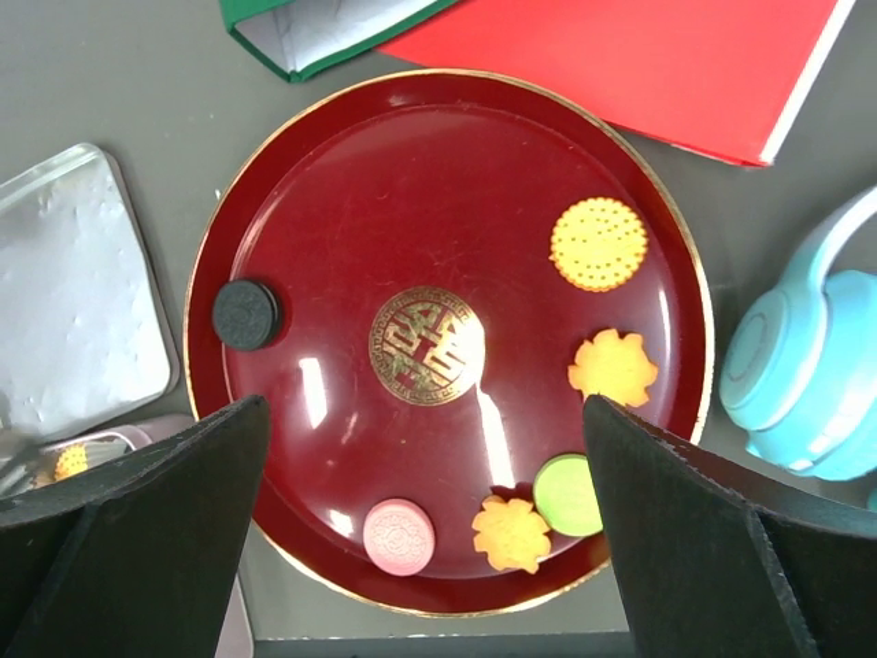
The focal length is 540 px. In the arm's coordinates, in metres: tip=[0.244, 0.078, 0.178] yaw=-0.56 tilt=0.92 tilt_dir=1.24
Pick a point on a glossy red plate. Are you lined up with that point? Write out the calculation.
Glossy red plate: at (393, 213)
Going straight down, the gripper lands at: (508, 373)
Gap right in the image ≈ -0.067 m
Gap up in the image ≈ 0.094 m
Image right, in the arm's axes = (cos(yaw), sin(yaw)) = (cos(-0.56), sin(-0.56)) = (0.847, -0.531)
Image up, in the arm's axes = (-sin(yaw), cos(yaw)) = (0.531, 0.847)
Move = gap right × image right + gap up × image up = -0.067 × (0.847, -0.531) + 0.094 × (0.531, 0.847) = (-0.007, 0.115) m
Goal = tip + move = (0.244, 0.078) + (-0.007, 0.115) = (0.237, 0.193) m
Length of the move = √((-0.007)² + 0.115²) = 0.115 m
Lined up (within 0.02 m)? 0.115 ≥ 0.02, so no
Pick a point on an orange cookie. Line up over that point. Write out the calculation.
Orange cookie: at (613, 366)
Going straight down, the gripper lands at: (508, 373)
Gap right in the image ≈ 0.056 m
Gap up in the image ≈ 0.006 m
Image right, in the arm's axes = (cos(yaw), sin(yaw)) = (cos(-0.56), sin(-0.56)) = (0.847, -0.531)
Image up, in the arm's axes = (-sin(yaw), cos(yaw)) = (0.531, 0.847)
Move = gap right × image right + gap up × image up = 0.056 × (0.847, -0.531) + 0.006 × (0.531, 0.847) = (0.051, -0.025) m
Goal = tip + move = (0.244, 0.078) + (0.051, -0.025) = (0.295, 0.053) m
Length of the move = √(0.051² + (-0.025)²) = 0.057 m
Lined up before moving (within 0.02 m)? 0.057 ≥ 0.02, so no
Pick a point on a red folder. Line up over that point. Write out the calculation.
Red folder: at (707, 76)
Going straight down, the gripper lands at: (508, 373)
Gap right in the image ≈ 0.098 m
Gap up in the image ≈ 0.144 m
Image right, in the arm's axes = (cos(yaw), sin(yaw)) = (cos(-0.56), sin(-0.56)) = (0.847, -0.531)
Image up, in the arm's axes = (-sin(yaw), cos(yaw)) = (0.531, 0.847)
Move = gap right × image right + gap up × image up = 0.098 × (0.847, -0.531) + 0.144 × (0.531, 0.847) = (0.159, 0.070) m
Goal = tip + move = (0.244, 0.078) + (0.159, 0.070) = (0.403, 0.148) m
Length of the move = √(0.159² + 0.070²) = 0.174 m
Lined up before moving (within 0.02 m)? 0.174 ≥ 0.02, so no
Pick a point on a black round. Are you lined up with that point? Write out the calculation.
Black round: at (244, 305)
Going straight down, the gripper lands at: (508, 373)
Gap right in the image ≈ -0.160 m
Gap up in the image ≈ 0.039 m
Image right, in the arm's axes = (cos(yaw), sin(yaw)) = (cos(-0.56), sin(-0.56)) = (0.847, -0.531)
Image up, in the arm's axes = (-sin(yaw), cos(yaw)) = (0.531, 0.847)
Move = gap right × image right + gap up × image up = -0.160 × (0.847, -0.531) + 0.039 × (0.531, 0.847) = (-0.115, 0.118) m
Goal = tip + move = (0.244, 0.078) + (-0.115, 0.118) = (0.129, 0.196) m
Length of the move = √((-0.115)² + 0.118²) = 0.165 m
Lined up (within 0.02 m)? 0.165 ≥ 0.02, so no
